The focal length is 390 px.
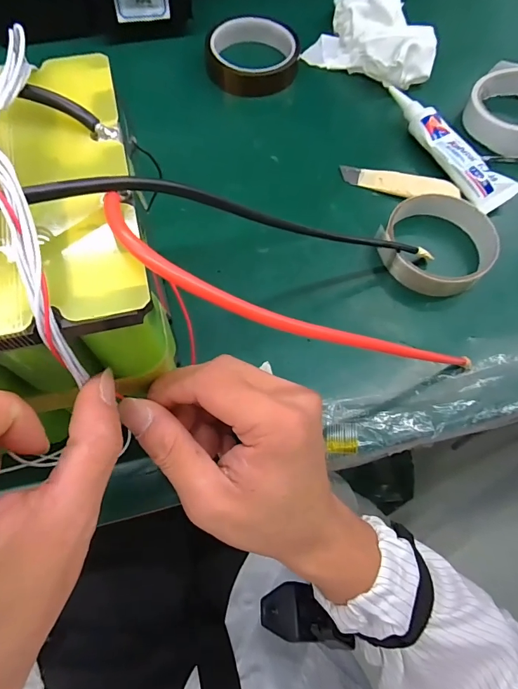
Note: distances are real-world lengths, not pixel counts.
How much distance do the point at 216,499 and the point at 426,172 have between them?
336mm

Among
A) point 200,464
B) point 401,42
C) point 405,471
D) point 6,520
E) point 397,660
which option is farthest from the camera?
point 405,471

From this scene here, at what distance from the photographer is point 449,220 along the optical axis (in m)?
0.340

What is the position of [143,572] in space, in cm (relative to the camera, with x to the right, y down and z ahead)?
(-11.1, 21.8, 35.8)

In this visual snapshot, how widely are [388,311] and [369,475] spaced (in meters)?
0.505

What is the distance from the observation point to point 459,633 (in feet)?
0.768

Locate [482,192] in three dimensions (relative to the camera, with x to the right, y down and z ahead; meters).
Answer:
(0.185, -0.125, 0.346)

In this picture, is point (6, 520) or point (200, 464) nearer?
point (6, 520)

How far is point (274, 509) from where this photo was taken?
172 mm

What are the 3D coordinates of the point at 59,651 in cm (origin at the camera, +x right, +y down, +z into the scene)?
(-16.3, 25.1, 29.9)

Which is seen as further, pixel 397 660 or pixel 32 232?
pixel 397 660

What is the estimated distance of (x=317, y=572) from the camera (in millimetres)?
199

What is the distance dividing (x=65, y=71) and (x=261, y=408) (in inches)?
7.01

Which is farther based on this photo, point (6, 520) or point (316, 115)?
point (316, 115)

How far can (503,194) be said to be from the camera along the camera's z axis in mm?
342

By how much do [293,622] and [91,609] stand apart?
7.72 inches

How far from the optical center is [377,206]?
34.7 cm

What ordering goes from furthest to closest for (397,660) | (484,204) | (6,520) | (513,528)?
(513,528) → (484,204) → (397,660) → (6,520)

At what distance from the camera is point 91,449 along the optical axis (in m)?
0.145

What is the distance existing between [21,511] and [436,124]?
418mm

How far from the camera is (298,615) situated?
0.812 ft

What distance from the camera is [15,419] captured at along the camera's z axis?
0.424ft

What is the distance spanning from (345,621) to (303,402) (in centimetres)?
13.5
